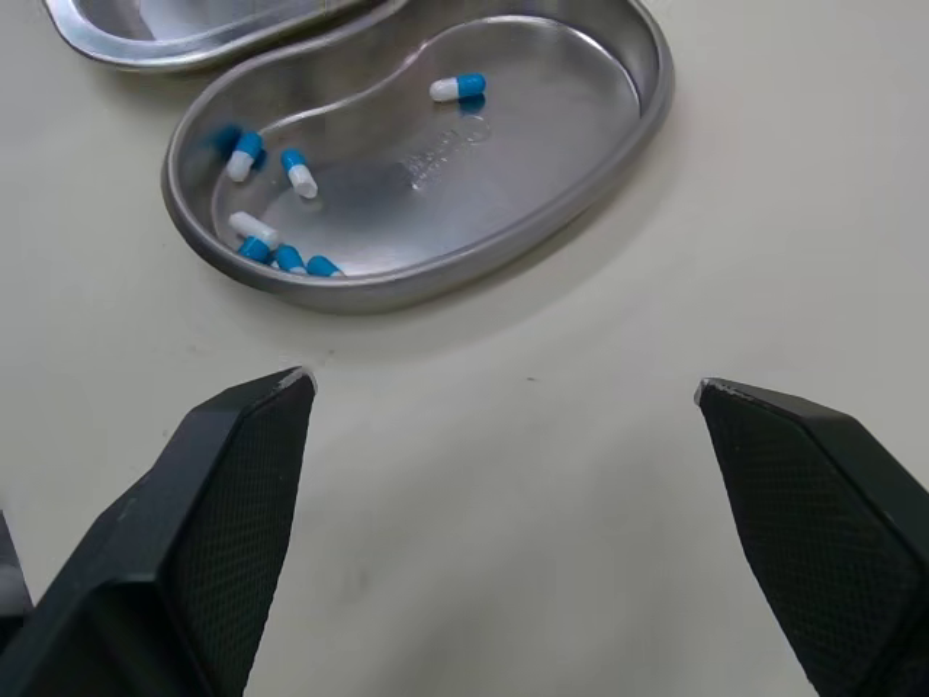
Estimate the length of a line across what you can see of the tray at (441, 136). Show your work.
Actual size ≈ 17.0 cm
Opposite edges: (188, 242), (665, 44)
Apparent size = √((665 - 188)² + (242 - 44)²) = 516 px
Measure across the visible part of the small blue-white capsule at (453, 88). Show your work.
Actual size ≈ 2.1 cm
Opposite edges: (430, 93), (485, 82)
Apparent size = √((485 - 430)² + (93 - 82)²) = 56 px
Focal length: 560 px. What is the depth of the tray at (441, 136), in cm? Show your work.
Depth = focal length × actual size / apparent size = 560 × 17.0 / 516 = 18.4 cm
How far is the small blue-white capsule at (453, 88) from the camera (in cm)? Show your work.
Depth = focal length × actual size / apparent size = 560 × 2.1 / 56 = 21.0 cm
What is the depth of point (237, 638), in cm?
6.7
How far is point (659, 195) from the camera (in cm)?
19.3
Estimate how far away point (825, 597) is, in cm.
6.8
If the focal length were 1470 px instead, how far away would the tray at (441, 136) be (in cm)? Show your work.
Depth = focal length × actual size / apparent size = 1470 × 17.0 / 516 = 48.4 cm
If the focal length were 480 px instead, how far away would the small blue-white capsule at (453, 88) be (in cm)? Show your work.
Depth = focal length × actual size / apparent size = 480 × 2.1 / 56 = 18.0 cm
